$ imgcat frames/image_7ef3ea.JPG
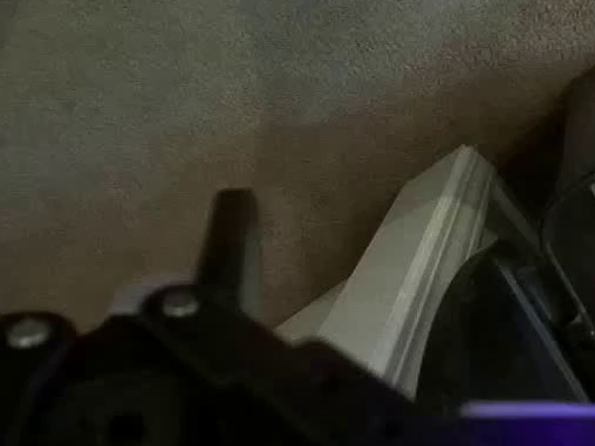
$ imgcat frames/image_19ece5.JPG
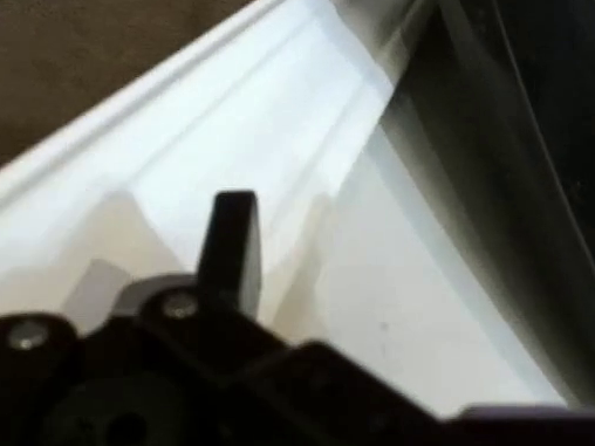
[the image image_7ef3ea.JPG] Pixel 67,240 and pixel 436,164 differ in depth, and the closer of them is pixel 436,164.
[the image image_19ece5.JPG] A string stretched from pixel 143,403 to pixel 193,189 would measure 0.10 metres.
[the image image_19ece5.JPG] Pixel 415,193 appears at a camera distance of 0.34 metres.
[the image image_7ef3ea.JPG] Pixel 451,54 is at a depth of 1.25 metres.
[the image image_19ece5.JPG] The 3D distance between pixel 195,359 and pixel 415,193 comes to 0.24 metres.
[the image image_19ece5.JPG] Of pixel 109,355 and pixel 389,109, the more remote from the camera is pixel 389,109.
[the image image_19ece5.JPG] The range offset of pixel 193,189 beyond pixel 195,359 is 0.10 metres.
